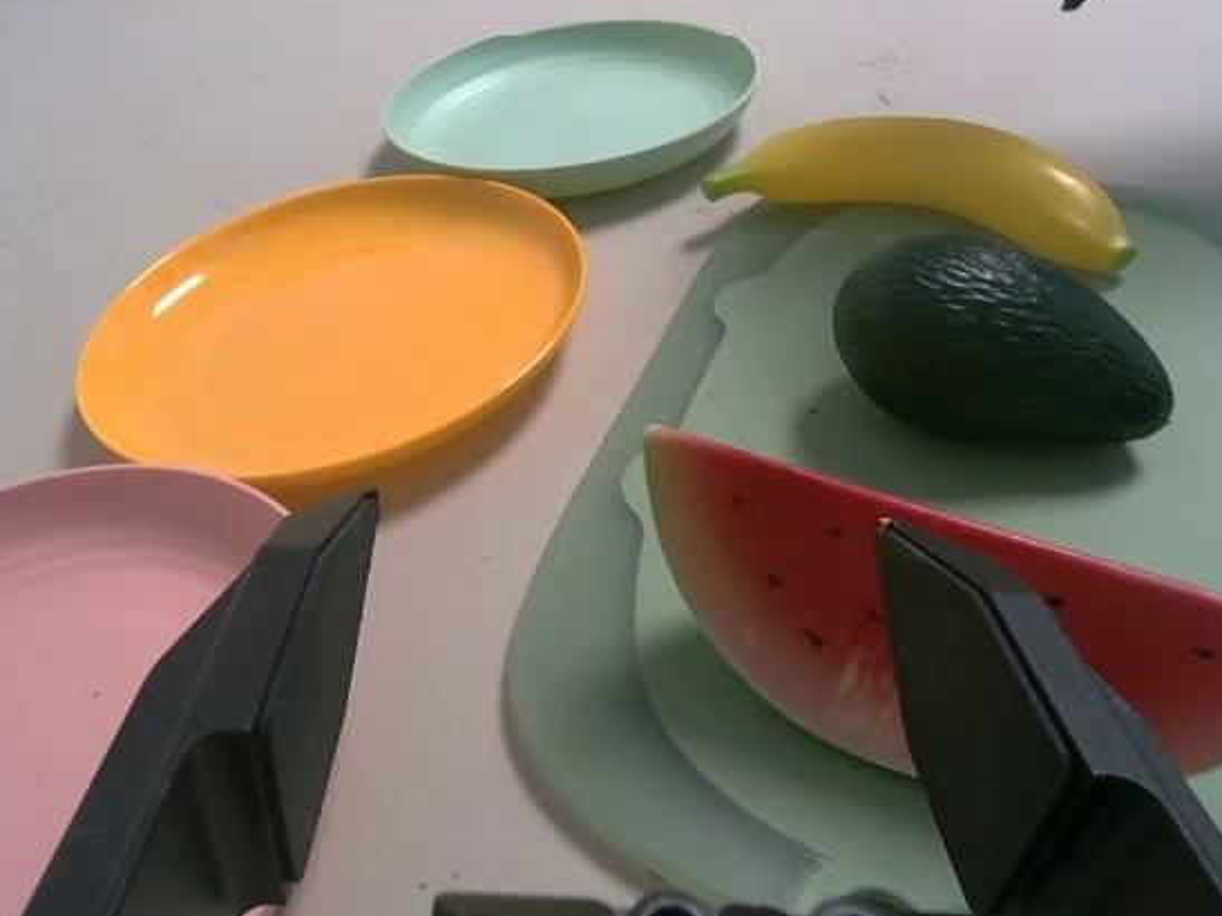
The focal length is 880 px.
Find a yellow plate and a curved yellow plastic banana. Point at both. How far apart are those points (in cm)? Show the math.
Yellow plate: pixel (327, 334), depth ≈ 35.5 cm
Curved yellow plastic banana: pixel (979, 173), depth ≈ 33.2 cm
Difference in the image plane ≈ 26.0 cm
Depth difference = 35.5 - 33.2 = 2.3 cm
Total distance = √(difference in the image plane² + depth difference²) = √(26.0² + 2.3²) = 26.1 cm
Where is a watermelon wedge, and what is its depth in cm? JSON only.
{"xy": [765, 539], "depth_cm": 17.4}
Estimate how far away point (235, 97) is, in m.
0.559
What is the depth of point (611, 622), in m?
0.233
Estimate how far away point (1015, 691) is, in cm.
8.8
